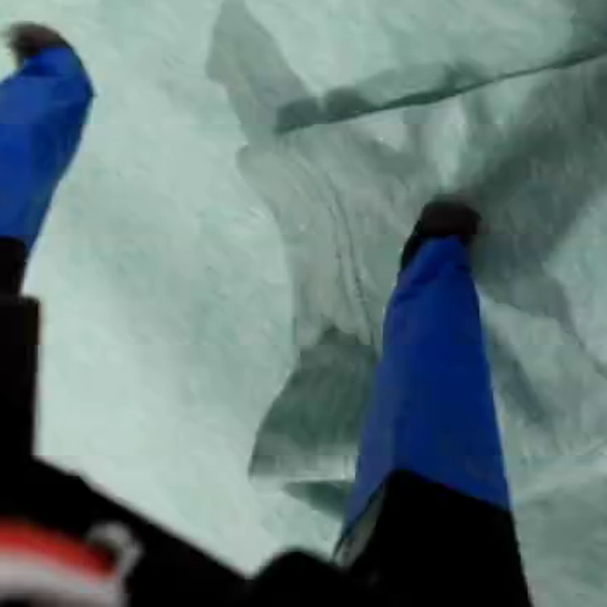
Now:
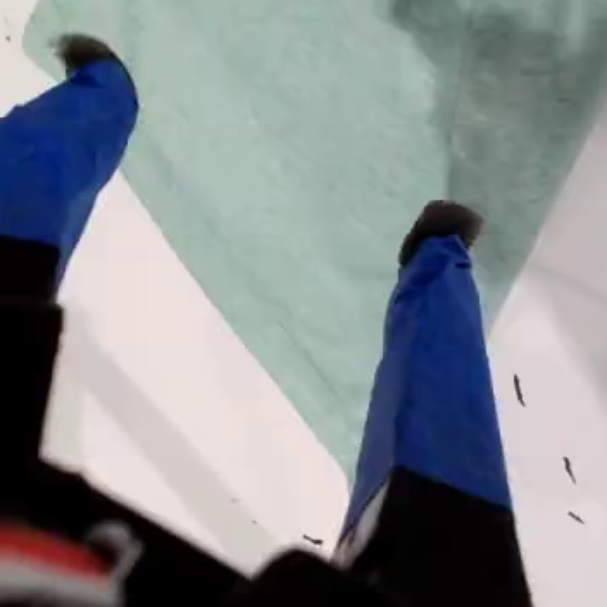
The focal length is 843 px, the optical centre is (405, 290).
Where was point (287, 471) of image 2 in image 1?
out of view
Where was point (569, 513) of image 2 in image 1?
out of view
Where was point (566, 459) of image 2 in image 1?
out of view
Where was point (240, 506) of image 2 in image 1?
out of view
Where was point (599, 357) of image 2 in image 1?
out of view
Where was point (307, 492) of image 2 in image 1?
out of view
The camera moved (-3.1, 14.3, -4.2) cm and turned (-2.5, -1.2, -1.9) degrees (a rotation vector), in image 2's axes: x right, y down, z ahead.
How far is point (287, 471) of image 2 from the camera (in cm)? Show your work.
Same point in image 1: out of view, so can't triangulate
Estimated depth ≈ 35.7 cm
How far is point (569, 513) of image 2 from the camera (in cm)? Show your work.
Same point in image 1: out of view, so can't triangulate
Estimated depth ≈ 28.2 cm
